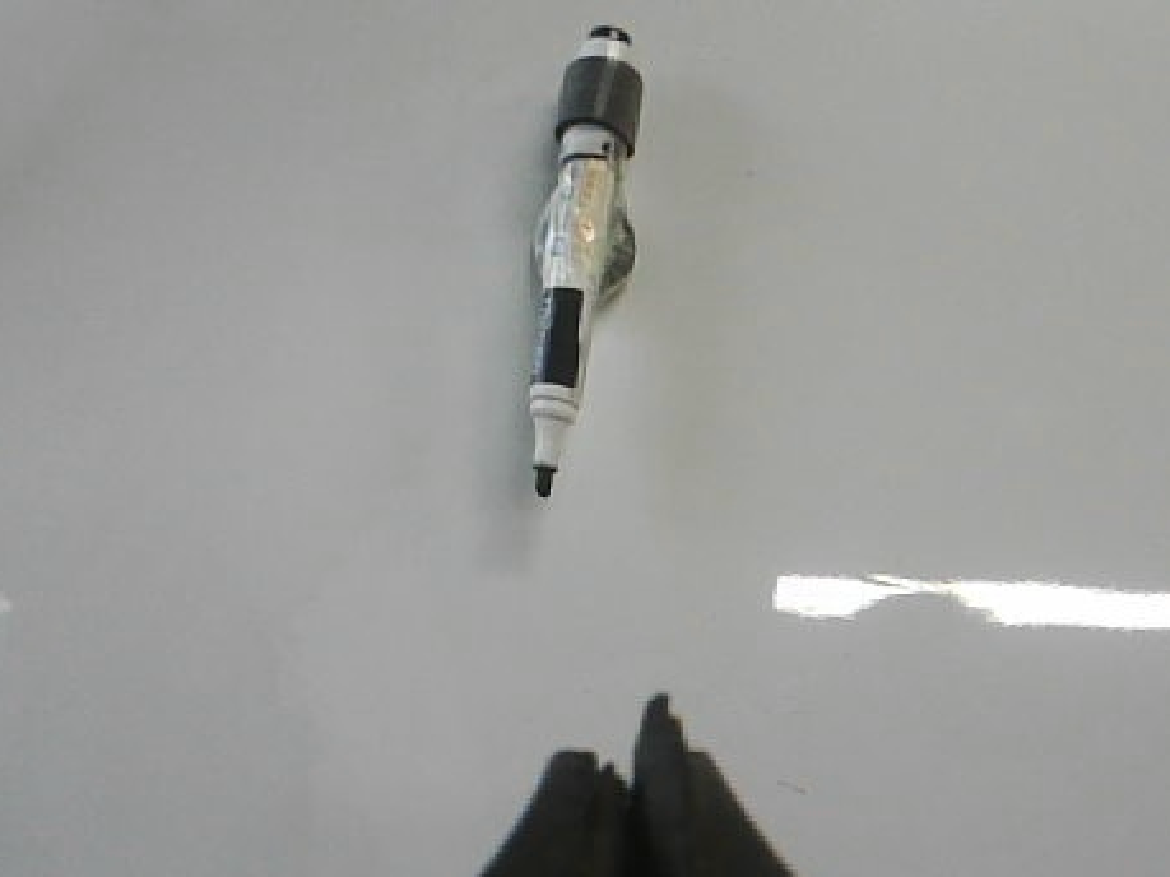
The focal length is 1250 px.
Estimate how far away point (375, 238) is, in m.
0.369
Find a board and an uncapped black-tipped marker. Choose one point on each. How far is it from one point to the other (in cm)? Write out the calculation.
Board: at (1145, 307), depth ~ 35.9 cm
Uncapped black-tipped marker: at (574, 258), depth ~ 35.5 cm
Difference across the image ~ 16.3 cm
Depth difference = 35.9 - 35.5 = 0.4 cm
Straight-line distance = sqrt(difference across the image**2 + depth difference**2) = sqrt(16.3**2 + 0.4**2) = 16.3 cm
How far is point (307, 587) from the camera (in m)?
0.363
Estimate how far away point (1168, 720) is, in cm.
34.9
